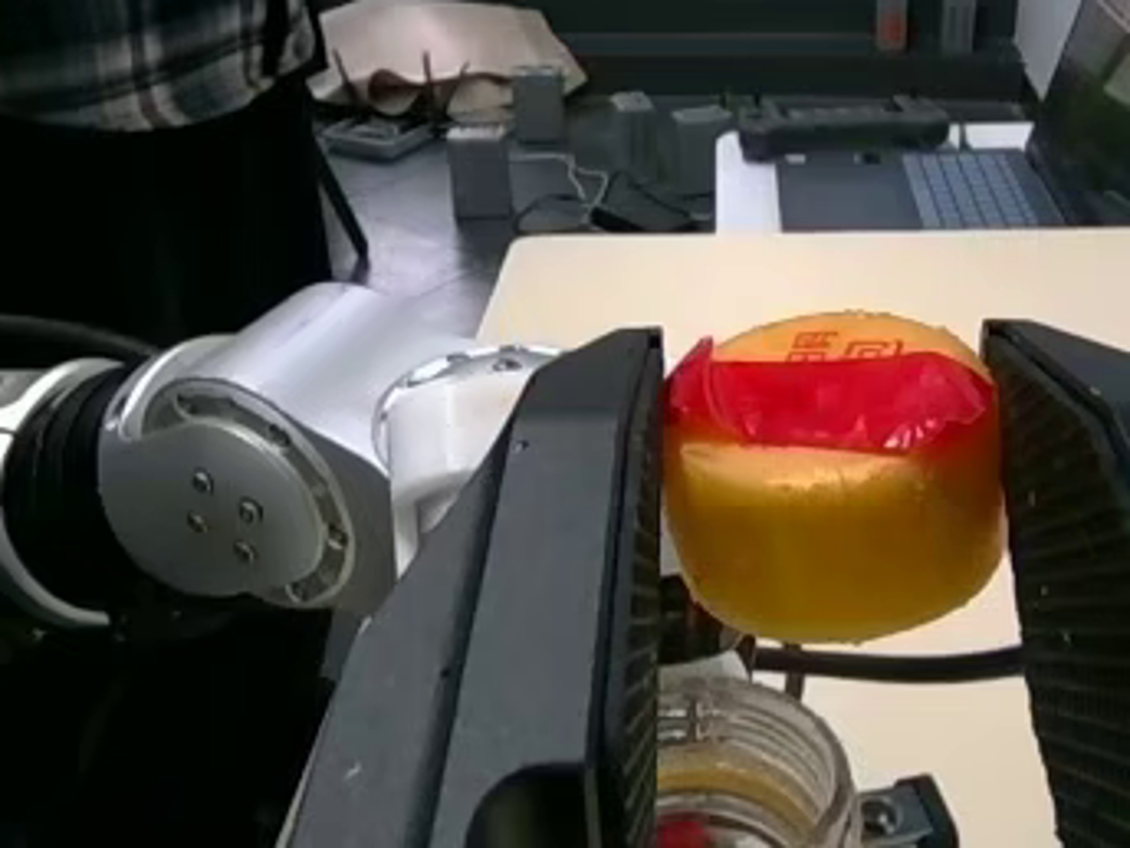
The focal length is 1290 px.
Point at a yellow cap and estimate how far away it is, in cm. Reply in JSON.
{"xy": [829, 474], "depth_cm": 9.1}
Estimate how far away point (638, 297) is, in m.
0.652
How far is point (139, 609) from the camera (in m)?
0.291
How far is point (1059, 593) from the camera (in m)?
0.084
